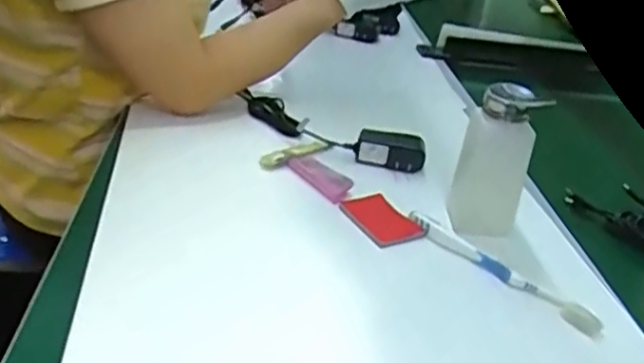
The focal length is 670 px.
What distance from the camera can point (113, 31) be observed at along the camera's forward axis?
0.654m

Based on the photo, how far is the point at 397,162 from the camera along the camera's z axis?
696 millimetres

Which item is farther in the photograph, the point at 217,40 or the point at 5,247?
the point at 5,247

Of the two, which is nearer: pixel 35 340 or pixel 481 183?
pixel 35 340

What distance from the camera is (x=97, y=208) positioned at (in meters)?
0.565

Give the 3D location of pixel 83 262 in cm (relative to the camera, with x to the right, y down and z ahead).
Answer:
(-17.5, 5.9, 48.8)

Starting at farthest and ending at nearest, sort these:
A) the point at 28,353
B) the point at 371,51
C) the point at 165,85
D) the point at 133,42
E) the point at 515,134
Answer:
1. the point at 371,51
2. the point at 165,85
3. the point at 133,42
4. the point at 515,134
5. the point at 28,353

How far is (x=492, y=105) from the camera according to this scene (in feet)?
1.867

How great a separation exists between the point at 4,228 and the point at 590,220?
0.741 meters

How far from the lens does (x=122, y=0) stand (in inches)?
25.03

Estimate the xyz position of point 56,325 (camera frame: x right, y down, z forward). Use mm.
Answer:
(-172, 93, 431)

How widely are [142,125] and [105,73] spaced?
67mm

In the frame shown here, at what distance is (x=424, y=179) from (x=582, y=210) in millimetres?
175

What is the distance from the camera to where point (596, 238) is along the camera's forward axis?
2.244ft

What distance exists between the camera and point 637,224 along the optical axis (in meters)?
0.658

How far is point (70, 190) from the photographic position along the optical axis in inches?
30.73

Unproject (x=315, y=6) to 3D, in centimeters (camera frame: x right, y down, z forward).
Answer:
(-0.7, -20.8, 79.0)

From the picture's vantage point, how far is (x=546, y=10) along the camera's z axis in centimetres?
161.6

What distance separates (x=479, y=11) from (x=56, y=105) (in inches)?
67.82

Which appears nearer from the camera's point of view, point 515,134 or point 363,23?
point 515,134

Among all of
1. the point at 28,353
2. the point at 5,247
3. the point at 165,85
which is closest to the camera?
the point at 28,353

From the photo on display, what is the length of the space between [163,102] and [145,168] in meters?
0.136

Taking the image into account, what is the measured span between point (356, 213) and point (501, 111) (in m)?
0.161
